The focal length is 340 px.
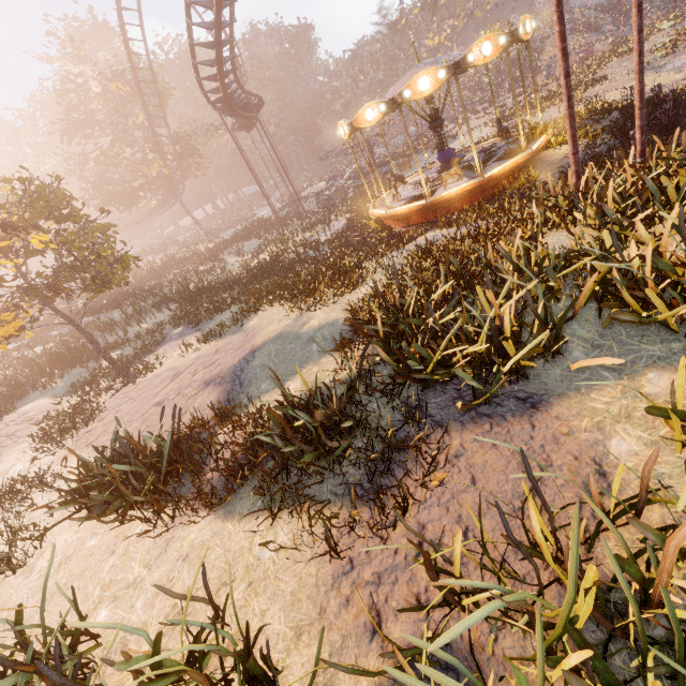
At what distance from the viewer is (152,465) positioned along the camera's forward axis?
6.40m

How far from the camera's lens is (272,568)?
12.5 ft

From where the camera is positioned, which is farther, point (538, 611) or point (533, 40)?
point (533, 40)

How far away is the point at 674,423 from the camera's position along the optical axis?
277 cm

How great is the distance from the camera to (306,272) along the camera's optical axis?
41.2 ft

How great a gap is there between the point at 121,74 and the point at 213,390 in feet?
137

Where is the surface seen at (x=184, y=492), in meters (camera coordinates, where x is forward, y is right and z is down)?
(5.57, -2.57, 2.43)

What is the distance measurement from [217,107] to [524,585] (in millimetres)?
26714

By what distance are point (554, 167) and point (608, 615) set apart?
1370 cm

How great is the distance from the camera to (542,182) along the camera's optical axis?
11.5 metres

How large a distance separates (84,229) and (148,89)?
35.9 meters

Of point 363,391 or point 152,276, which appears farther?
point 152,276

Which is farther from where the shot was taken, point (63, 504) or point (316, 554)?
point (63, 504)

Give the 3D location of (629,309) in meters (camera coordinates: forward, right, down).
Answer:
(4.51, 3.77, -0.44)

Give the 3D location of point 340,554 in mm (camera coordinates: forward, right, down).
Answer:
(3588, -28, 2214)

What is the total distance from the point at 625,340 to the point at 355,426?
3.59 m

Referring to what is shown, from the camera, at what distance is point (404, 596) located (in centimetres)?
303

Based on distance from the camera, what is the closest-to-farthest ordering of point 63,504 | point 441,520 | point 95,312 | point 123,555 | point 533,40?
point 441,520 → point 123,555 → point 63,504 → point 95,312 → point 533,40

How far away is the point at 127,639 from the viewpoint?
3896 mm

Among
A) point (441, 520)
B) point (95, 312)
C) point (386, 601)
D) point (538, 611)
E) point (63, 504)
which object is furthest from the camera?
point (95, 312)

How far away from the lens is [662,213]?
14.1ft

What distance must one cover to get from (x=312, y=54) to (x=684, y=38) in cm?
7254

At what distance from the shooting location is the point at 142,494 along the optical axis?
5.50 metres
